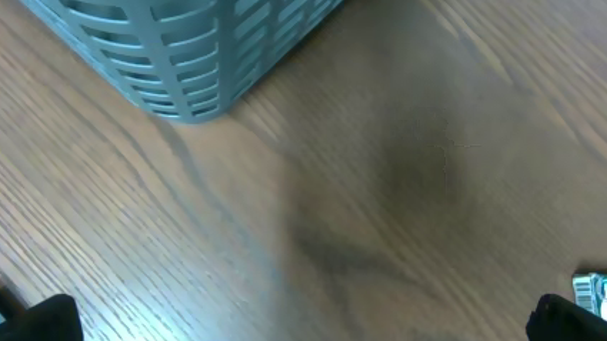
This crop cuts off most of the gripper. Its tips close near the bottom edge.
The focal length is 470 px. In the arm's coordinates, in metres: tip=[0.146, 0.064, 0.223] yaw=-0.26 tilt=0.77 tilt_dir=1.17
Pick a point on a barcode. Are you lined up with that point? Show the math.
Barcode: pixel (582, 286)
Spot straight below the gripper: (254, 312)
Offset right in the image ~ 0.238 m
Offset up in the image ~ 0.018 m
Image right, in the arm's axes = (cos(yaw), sin(yaw)) = (cos(-0.26), sin(-0.26)) = (0.966, -0.257)
Image up, in the arm's axes = (-sin(yaw), cos(yaw)) = (0.257, 0.966)
Move = offset right * image right + offset up * image up = 0.238 * (0.966, -0.257) + 0.018 * (0.257, 0.966) = (0.235, -0.044) m
Target = tip + move = (0.146, 0.064) + (0.235, -0.044) = (0.381, 0.020) m
Length of the move = sqrt(0.235**2 + (-0.044)**2) = 0.239 m
Lined up (within 0.02 m)? 0.239 >= 0.02, so no
